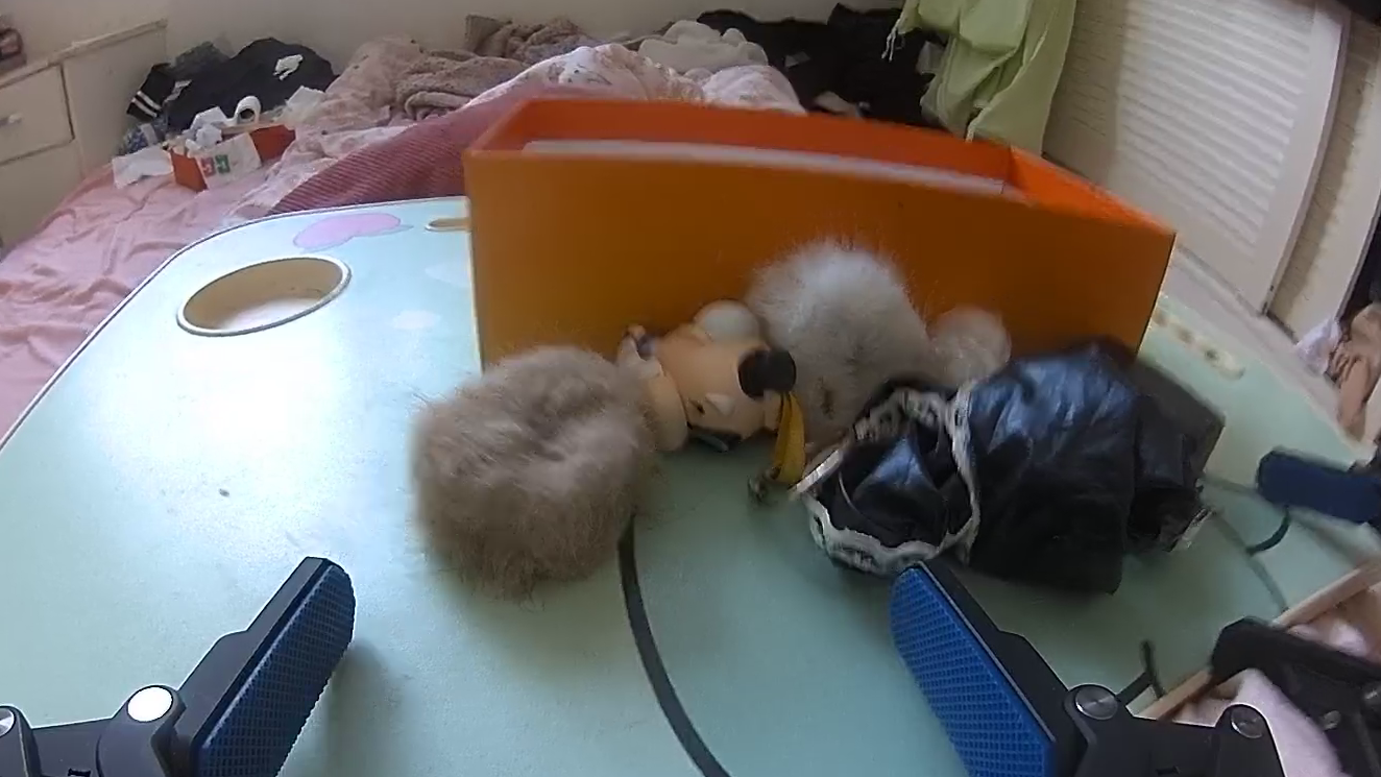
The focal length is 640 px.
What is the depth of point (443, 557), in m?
0.136
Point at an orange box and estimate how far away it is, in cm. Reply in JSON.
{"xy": [612, 217], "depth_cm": 16.7}
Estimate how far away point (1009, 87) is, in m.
0.856
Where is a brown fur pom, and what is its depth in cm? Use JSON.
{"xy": [531, 462], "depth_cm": 12.5}
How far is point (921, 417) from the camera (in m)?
0.129
